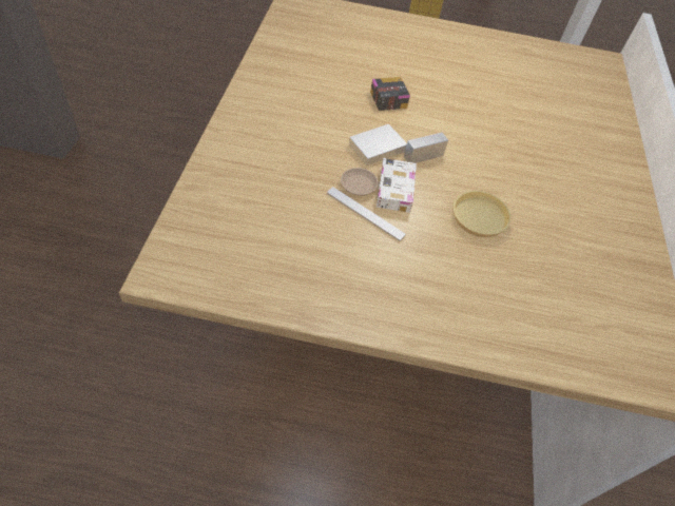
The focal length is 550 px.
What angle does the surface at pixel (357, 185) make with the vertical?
89 degrees
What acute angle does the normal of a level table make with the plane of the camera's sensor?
52 degrees
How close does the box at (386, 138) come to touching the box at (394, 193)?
1.8cm
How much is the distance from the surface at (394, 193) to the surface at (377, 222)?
6.8cm
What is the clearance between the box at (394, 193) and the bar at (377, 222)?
2.0cm
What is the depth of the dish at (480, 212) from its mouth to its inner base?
1.3cm
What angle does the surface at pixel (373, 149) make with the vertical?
89 degrees
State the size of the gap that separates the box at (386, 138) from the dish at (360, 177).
2.2cm
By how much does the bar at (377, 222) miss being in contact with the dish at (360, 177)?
0.8cm
